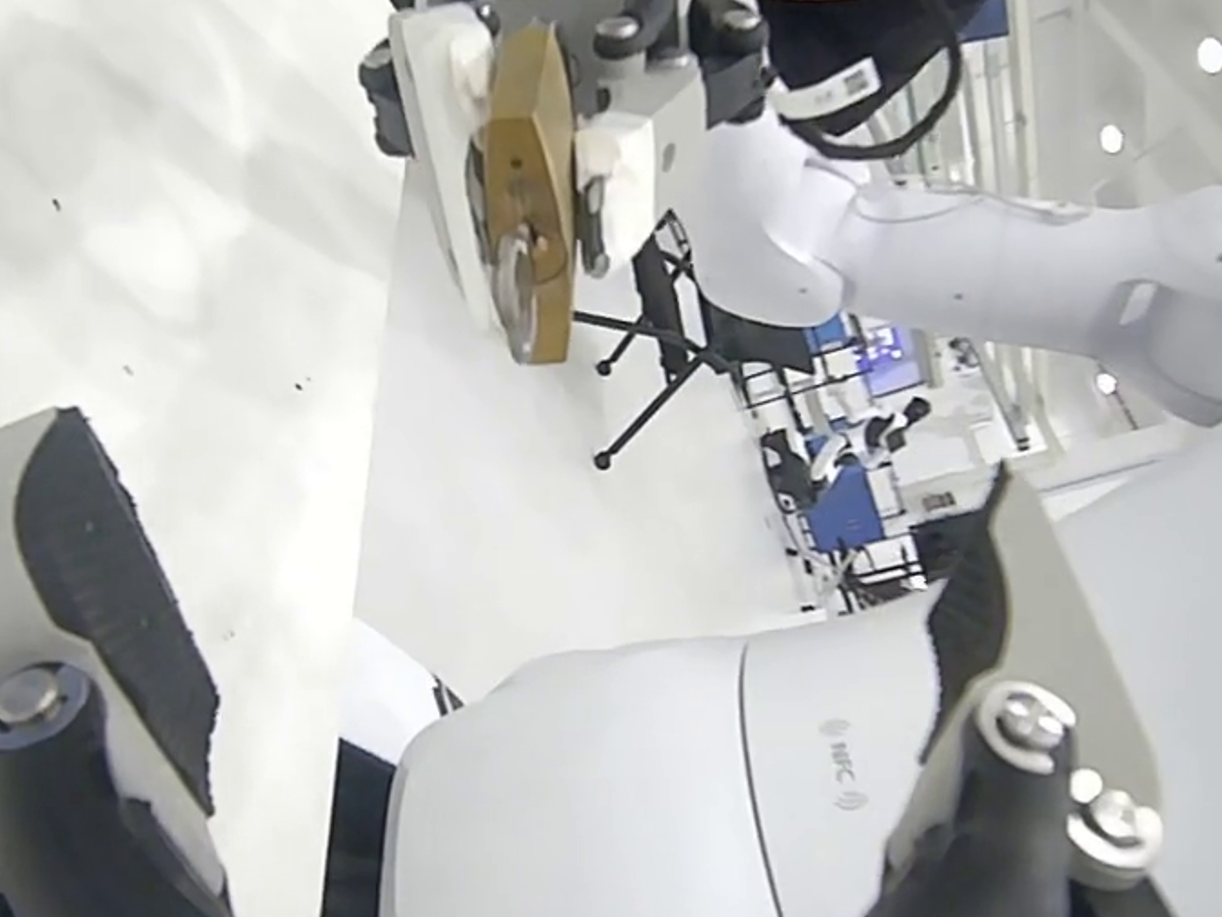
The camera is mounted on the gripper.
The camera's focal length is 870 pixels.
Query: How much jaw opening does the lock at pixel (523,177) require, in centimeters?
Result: I'd estimate 1.4 cm.
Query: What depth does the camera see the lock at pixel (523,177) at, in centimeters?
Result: The depth is 13.0 cm.
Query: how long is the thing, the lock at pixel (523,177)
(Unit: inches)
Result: That's around 2.1 in.
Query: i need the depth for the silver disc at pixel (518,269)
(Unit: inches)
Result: It's about 5.4 in away.
